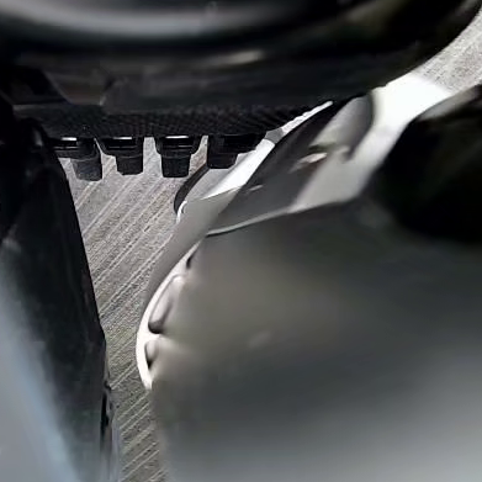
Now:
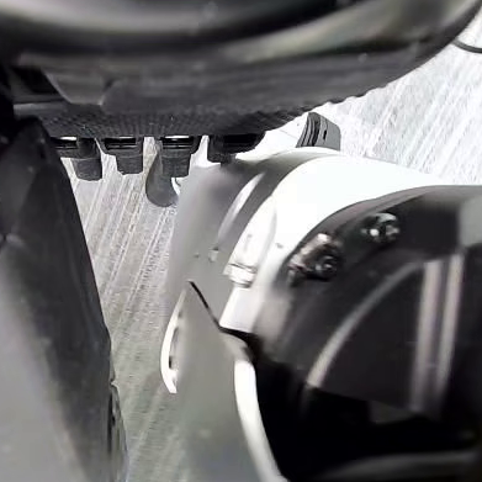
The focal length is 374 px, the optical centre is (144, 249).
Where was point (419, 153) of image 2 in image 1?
hidden
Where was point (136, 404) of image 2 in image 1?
hidden
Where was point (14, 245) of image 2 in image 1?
on the gripper
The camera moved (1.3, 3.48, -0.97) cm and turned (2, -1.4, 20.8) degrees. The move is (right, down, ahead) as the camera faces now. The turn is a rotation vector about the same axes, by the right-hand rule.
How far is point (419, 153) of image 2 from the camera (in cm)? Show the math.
Same point in image 1: hidden, so can't triangulate
Depth ≈ 58.9 cm
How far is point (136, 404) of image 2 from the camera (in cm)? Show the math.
Same point in image 1: hidden, so can't triangulate
Depth ≈ 74.7 cm
